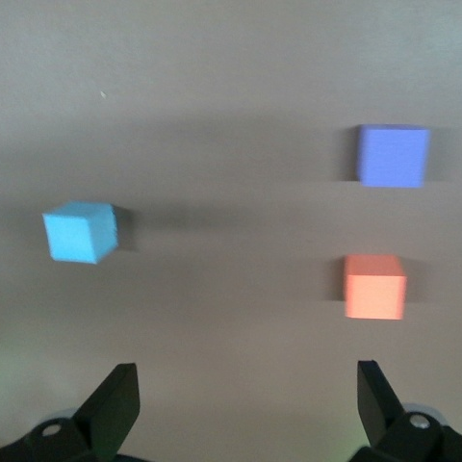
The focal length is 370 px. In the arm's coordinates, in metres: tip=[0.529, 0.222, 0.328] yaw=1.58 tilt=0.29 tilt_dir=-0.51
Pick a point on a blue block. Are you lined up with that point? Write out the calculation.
Blue block: at (81, 228)
Going straight down, the gripper lands at: (299, 186)
Gap right in the picture ≈ -0.260 m
Gap up in the picture ≈ -0.042 m
Picture right, in the arm's axes = (cos(yaw), sin(yaw)) = (cos(1.58), sin(1.58)) = (-0.009, 1.000)
Picture up, in the arm's axes = (-sin(yaw), cos(yaw)) = (-1.000, -0.009)
Move = gap right · picture right + gap up · picture up = -0.260 · (-0.009, 1.000) + (-0.042) · (-1.000, -0.009) = (0.044, -0.260) m
Target = tip + move = (0.529, 0.222) + (0.044, -0.260) = (0.573, -0.038) m
Length of the move = √(0.044² + (-0.260)²) = 0.264 m
Lined up (within 0.02 m)? 0.264 ≥ 0.02, so no
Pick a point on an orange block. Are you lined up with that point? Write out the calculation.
Orange block: at (376, 279)
Going straight down, the gripper lands at: (299, 186)
Gap right in the picture ≈ 0.095 m
Gap up in the picture ≈ -0.095 m
Picture right, in the arm's axes = (cos(yaw), sin(yaw)) = (cos(1.58), sin(1.58)) = (-0.009, 1.000)
Picture up, in the arm's axes = (-sin(yaw), cos(yaw)) = (-1.000, -0.009)
Move = gap right · picture right + gap up · picture up = 0.095 · (-0.009, 1.000) + (-0.095) · (-1.000, -0.009) = (0.094, 0.096) m
Target = tip + move = (0.529, 0.222) + (0.094, 0.096) = (0.623, 0.318) m
Length of the move = √(0.094² + 0.096²) = 0.134 m
Lined up (within 0.02 m)? 0.134 ≥ 0.02, so no
